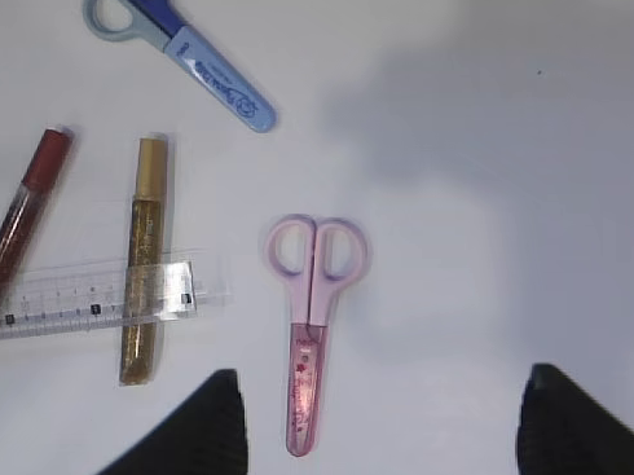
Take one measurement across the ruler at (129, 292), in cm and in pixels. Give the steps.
True size ≈ 12.4 cm
Opposite edges: (0, 307), (216, 283)
Apparent size = √((216 - 0)² + (307 - 283)²) = 217 px
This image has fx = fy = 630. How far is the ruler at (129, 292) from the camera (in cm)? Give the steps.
Distance = focal length × true size / apparent size = 630 × 12.4 / 217 = 36.0 cm
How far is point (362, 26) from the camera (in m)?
0.323
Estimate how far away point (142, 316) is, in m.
0.330
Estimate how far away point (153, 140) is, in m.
0.331
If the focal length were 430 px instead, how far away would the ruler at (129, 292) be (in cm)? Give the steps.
Distance = focal length × true size / apparent size = 430 × 12.4 / 217 = 24.6 cm
